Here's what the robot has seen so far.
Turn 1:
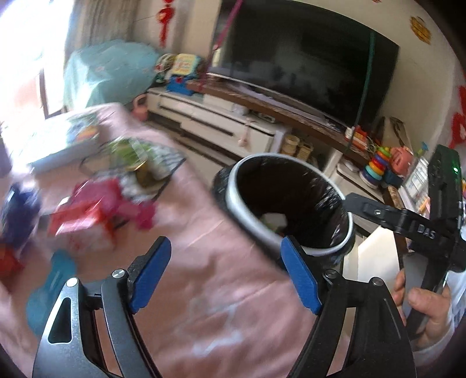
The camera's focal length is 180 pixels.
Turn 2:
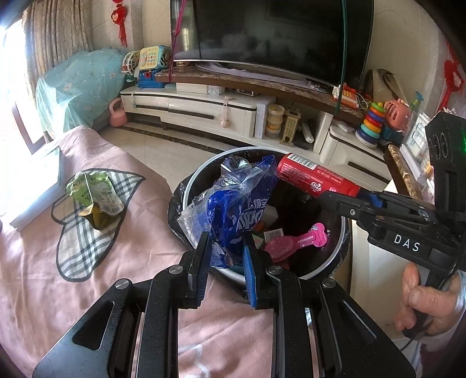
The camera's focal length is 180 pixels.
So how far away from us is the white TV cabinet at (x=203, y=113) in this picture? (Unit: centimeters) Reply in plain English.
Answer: Close to 101.0 cm.
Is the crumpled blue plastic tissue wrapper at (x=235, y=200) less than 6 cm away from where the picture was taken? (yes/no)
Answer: No.
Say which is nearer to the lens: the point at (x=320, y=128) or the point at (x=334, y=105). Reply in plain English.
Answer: The point at (x=334, y=105) is closest.
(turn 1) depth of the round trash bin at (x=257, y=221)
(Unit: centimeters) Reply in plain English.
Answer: I'd estimate 19.1 cm.
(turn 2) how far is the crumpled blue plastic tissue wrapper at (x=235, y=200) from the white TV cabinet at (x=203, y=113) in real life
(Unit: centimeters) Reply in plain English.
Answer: The distance is about 102.0 cm.
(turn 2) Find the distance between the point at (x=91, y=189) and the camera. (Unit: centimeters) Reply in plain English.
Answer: Roughly 19.7 cm.
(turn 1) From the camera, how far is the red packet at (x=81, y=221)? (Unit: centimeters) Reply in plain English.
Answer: 12.5 cm or so.
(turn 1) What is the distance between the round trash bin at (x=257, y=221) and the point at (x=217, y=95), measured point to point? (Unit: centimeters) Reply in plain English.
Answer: Around 105.6 cm.
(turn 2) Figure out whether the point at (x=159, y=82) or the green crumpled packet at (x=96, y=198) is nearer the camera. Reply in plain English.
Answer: That would be the green crumpled packet at (x=96, y=198).
